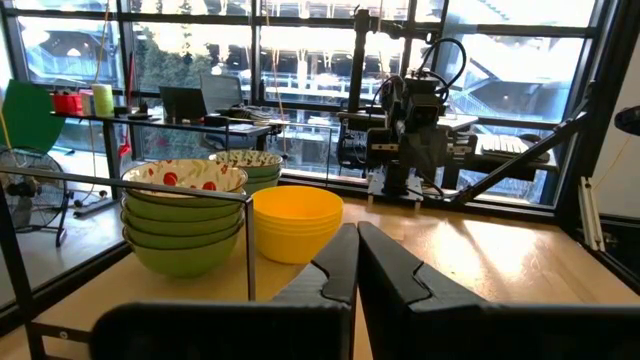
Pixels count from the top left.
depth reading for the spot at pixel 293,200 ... 0.46 m.
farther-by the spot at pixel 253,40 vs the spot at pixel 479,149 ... 2.02 m.
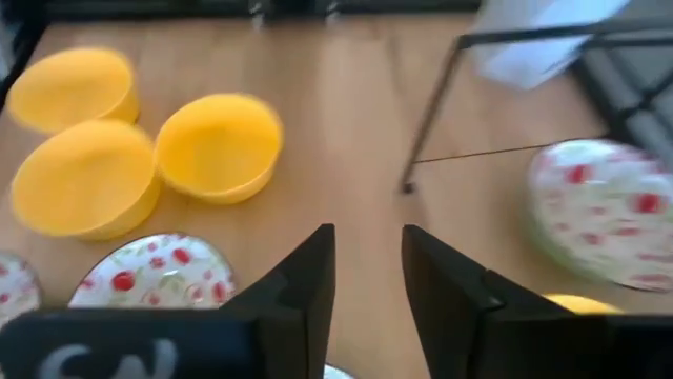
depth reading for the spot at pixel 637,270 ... 0.28 m.
